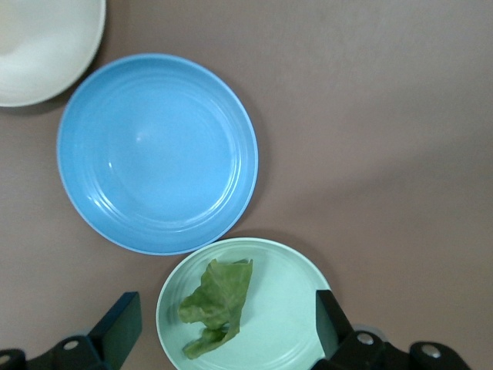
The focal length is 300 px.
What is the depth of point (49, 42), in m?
0.291
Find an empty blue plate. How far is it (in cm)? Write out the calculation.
Position in the image: (158, 150)
Endpoints: (57, 154), (258, 154)
Apparent span = 258 − 57 = 201 px
Actual span ≈ 19.7 cm
Depth = focal length × actual span ÷ apparent span = 300 × 19.7 ÷ 201 = 29.4 cm
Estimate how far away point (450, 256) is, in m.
0.338
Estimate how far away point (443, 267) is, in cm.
34.0
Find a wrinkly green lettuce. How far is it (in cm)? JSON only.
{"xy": [217, 301], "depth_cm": 31.7}
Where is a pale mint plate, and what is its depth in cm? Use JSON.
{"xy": [289, 309], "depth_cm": 34.3}
